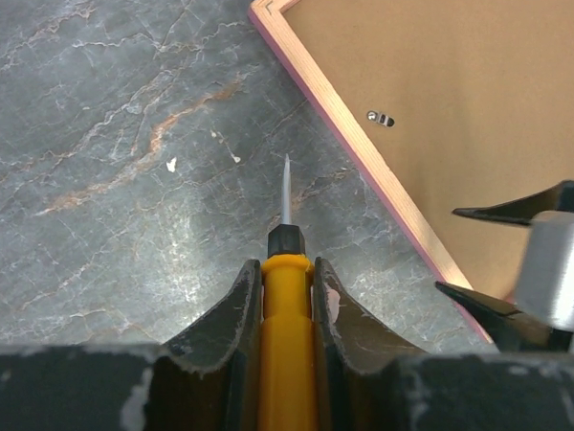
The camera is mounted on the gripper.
Operator: How far away does the surface at [218, 188] sit from the point where this was shot (cm)? Roughly is fine.
Robot: 32
Operator: Does the surface at [85, 122] sit beyond the 13 centimeters mark from the camera?
Robot: yes
Operator: Report the point-to-point distance between the surface at [85, 122] and the surface at [103, 192]. Measure in cm. Roughly is fine.
Robot: 5
Operator: What distance is the surface at [505, 374] from the camera at (cm)? Roughly is fine.
Robot: 3
Operator: Any idea how far the surface at [505, 374] is from the surface at [164, 275] (cm)? Roughly is fine.
Robot: 31
Operator: What is the depth value of the surface at [103, 192] (cm)? Roughly is fine.
Robot: 30
Operator: Range to the surface at [7, 306] (cm)? Roughly is fine.
Robot: 30
